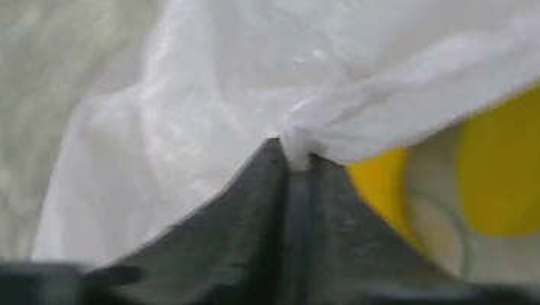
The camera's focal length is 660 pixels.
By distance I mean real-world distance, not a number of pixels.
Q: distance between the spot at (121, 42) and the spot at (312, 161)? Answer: 22.4 centimeters
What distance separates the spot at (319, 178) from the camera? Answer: 11.6 centimeters
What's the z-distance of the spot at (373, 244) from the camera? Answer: 8.8 centimeters
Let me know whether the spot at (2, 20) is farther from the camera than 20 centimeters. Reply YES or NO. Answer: YES
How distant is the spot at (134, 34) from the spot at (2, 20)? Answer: 7.2 centimeters
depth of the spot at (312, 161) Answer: 12.7 centimeters
